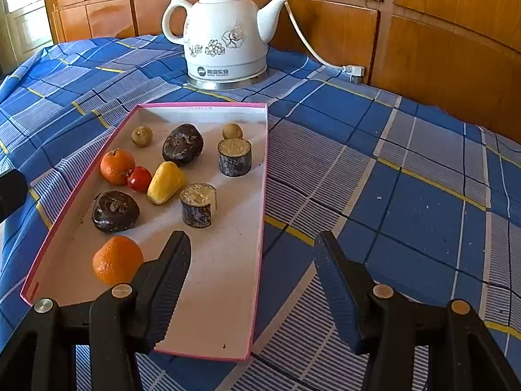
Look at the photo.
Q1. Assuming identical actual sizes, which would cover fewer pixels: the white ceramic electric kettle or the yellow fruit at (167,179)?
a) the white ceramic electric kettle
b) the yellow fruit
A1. a)

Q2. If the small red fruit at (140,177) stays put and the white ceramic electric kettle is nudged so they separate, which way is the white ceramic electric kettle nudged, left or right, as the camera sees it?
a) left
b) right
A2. b)

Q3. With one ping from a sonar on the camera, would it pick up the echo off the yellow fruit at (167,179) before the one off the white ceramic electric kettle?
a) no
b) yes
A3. b)

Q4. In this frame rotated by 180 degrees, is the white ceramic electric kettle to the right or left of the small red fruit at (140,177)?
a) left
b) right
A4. a)

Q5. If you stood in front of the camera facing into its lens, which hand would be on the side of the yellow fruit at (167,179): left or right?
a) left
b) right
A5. b)

